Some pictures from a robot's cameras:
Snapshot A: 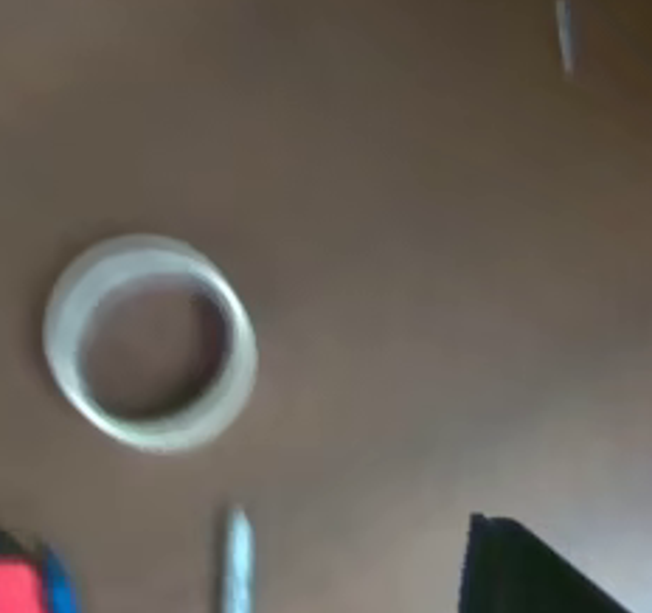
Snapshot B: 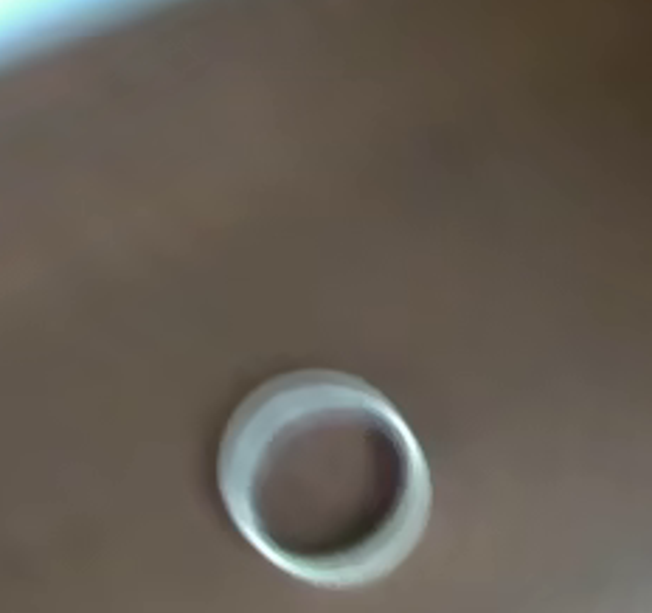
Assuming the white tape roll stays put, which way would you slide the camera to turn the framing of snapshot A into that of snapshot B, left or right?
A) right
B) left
B
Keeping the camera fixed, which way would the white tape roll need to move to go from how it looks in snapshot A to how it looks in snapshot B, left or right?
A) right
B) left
A
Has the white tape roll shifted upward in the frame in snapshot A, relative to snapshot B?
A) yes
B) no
A
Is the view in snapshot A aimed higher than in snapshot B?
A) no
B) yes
A
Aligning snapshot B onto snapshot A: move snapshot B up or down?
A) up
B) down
A
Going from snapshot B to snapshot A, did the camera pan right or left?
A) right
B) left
A
